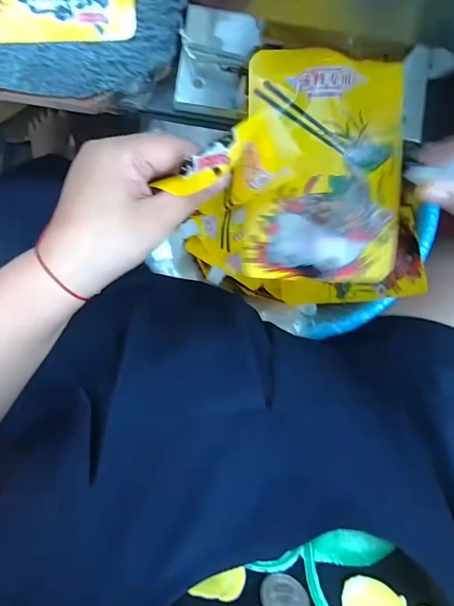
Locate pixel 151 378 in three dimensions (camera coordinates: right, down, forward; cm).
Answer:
(-6.1, 6.0, 33.9)

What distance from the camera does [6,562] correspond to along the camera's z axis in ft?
0.685

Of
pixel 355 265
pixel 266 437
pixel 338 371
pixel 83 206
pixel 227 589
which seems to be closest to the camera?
pixel 227 589

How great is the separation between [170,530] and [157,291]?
0.257 m

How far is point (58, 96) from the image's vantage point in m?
0.330

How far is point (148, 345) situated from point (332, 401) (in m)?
0.175

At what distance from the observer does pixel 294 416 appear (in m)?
0.341

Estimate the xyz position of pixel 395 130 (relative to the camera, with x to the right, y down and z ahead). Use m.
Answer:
(0.127, -0.131, 0.308)

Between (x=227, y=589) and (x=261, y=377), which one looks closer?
(x=227, y=589)

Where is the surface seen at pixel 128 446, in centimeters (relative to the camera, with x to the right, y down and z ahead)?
(-6.7, 9.5, 28.3)

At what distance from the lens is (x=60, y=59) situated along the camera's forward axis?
32.9 cm

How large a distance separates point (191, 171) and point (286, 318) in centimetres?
31.0

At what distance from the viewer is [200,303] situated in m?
0.434

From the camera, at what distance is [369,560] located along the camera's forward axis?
0.238 metres

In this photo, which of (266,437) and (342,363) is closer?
(266,437)

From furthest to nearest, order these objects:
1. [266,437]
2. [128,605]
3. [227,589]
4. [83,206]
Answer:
[266,437] → [83,206] → [227,589] → [128,605]

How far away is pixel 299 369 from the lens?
411 mm

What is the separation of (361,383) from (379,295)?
0.461ft

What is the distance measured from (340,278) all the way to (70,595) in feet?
0.886

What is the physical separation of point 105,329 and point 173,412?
0.120 m

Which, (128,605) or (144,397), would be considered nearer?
(128,605)

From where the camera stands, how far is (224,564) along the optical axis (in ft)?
0.703

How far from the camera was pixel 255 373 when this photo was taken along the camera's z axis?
36.5 cm
